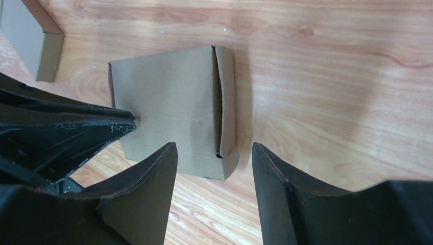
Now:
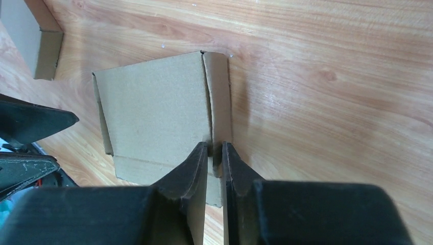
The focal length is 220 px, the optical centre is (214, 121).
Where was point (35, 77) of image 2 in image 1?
[37, 79]
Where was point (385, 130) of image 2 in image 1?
[357, 69]
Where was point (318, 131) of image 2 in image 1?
[304, 81]
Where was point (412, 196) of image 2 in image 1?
[384, 121]
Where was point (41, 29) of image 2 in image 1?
[43, 31]
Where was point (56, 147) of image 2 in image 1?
hidden
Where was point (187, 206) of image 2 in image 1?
on the gripper
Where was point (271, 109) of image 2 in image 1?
[263, 70]
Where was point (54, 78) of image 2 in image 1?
[54, 80]
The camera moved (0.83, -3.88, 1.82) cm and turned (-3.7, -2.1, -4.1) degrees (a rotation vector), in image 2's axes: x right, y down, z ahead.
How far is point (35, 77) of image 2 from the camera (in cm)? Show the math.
Match in image 1: (37, 79)
Lens distortion: small
Without the rotation = (37, 79) rotated by (3.7, 2.1, 4.1) degrees = (51, 53)
Shift in y = 53 - 77 = -24 px
Pixels from centre = 53 - 121 = -68 px
Depth = (focal length · move down - pixels from centre · move ahead) / shift = (220 · (-3.88) - (-68) · 1.82) / (-24) = (-853.6 - (-123.76)) / (-24) = -729.84 / (-24) = 30.4 cm
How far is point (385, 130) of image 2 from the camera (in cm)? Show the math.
Match in image 1: (357, 69)
Lens distortion: small
Without the rotation = (357, 69) rotated by (3.7, 2.1, 4.1) degrees = (375, 63)
Shift in y = 63 - 130 = -67 px
Pixels from centre = 63 - 121 = -58 px
Depth = (focal length · move down - pixels from centre · move ahead) / shift = (220 · (-3.88) - (-58) · 1.82) / (-67) = (-853.6 - (-105.56)) / (-67) = -748.04 / (-67) = 11.2 cm
